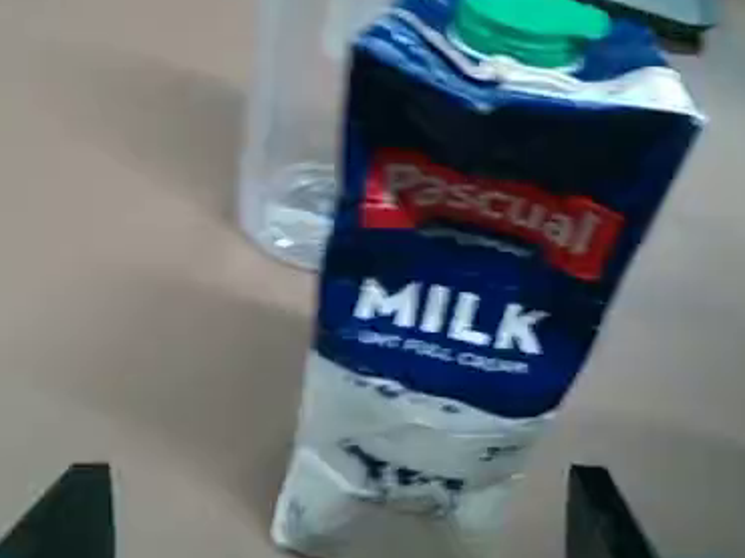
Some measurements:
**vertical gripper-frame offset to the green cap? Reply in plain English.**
Moving 93 millimeters up aligns it.

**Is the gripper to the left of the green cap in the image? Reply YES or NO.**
YES

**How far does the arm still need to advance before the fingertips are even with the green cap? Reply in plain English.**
36 millimeters more.

